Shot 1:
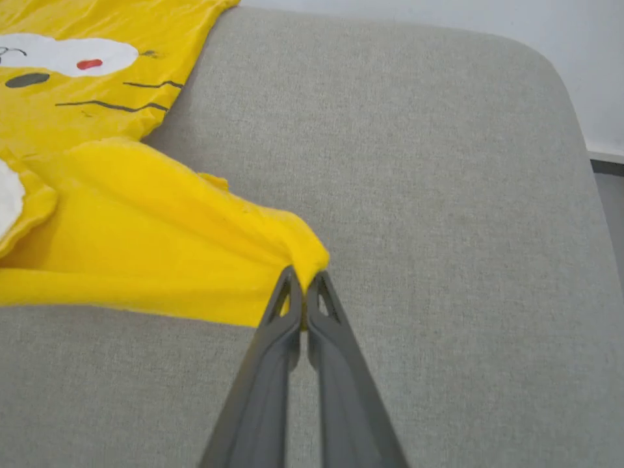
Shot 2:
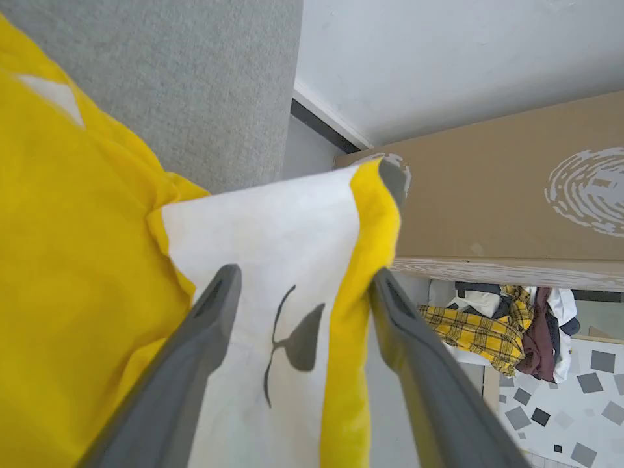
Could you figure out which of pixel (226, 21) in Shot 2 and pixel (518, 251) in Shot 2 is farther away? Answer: Pixel (518, 251) in Shot 2
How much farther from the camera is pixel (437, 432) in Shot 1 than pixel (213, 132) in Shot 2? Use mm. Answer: 35 millimeters
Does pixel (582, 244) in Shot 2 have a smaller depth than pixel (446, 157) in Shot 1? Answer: No
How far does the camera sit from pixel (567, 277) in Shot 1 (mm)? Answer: 241 millimeters
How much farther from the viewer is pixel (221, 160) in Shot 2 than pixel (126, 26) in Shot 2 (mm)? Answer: 40 millimeters
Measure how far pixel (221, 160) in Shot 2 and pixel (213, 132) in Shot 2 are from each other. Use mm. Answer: 15 millimeters
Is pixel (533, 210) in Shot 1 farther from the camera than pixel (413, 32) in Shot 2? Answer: No
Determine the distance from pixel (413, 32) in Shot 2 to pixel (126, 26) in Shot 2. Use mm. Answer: 424 millimeters
